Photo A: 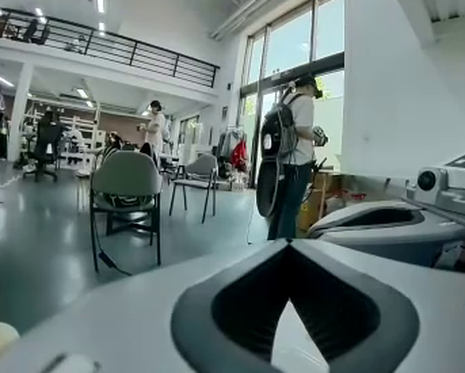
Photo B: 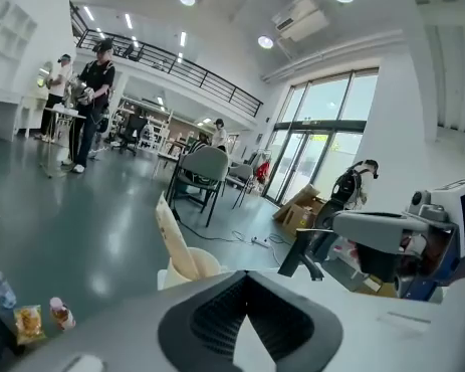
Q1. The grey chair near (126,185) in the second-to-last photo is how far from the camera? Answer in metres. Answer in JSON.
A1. {"estimate_m": 1.3}

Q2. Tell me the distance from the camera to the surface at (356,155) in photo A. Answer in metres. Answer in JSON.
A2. {"estimate_m": 2.3}

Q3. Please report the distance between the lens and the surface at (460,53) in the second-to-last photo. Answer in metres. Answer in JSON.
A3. {"estimate_m": 1.0}

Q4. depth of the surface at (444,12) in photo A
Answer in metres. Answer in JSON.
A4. {"estimate_m": 0.9}

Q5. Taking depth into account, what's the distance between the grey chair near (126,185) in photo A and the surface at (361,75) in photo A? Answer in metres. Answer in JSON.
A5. {"estimate_m": 2.9}

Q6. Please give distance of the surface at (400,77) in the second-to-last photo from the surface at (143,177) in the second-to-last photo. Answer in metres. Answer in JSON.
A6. {"estimate_m": 2.9}

